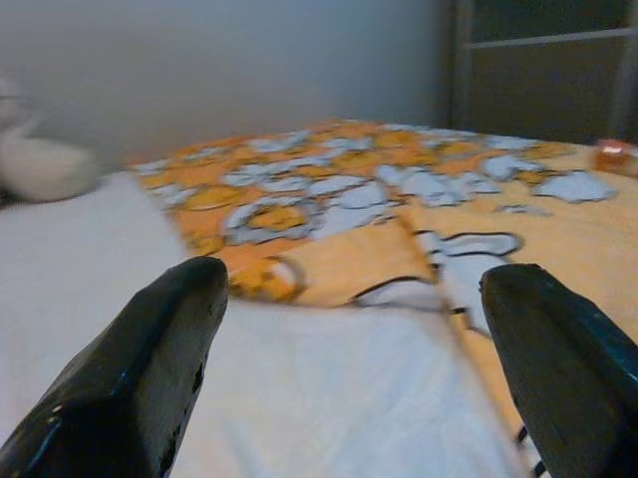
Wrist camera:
- camera-to-spot at (360, 185) distance: 79.3 centimeters
- the spot at (221, 439) → the spot at (360, 185) length: 56.0 centimeters
- distance from the spot at (62, 315) to the spot at (78, 176): 57.8 centimeters
- camera range to the spot at (78, 176): 97.3 centimeters
